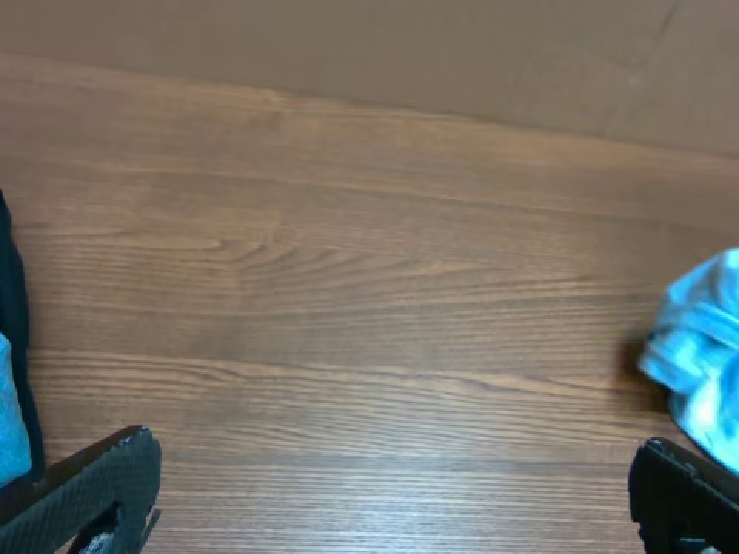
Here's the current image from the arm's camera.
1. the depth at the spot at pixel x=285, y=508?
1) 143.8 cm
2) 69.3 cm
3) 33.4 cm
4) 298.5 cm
3) 33.4 cm
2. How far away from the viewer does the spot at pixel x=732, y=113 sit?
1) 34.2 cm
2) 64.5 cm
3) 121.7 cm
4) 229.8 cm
2) 64.5 cm
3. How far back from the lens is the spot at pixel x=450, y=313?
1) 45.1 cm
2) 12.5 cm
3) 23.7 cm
1) 45.1 cm
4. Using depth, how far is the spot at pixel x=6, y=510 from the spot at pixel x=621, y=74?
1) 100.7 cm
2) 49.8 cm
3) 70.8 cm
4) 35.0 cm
3) 70.8 cm
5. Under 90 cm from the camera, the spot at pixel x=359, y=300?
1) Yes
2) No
1) Yes
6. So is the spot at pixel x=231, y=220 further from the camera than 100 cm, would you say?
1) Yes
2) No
2) No
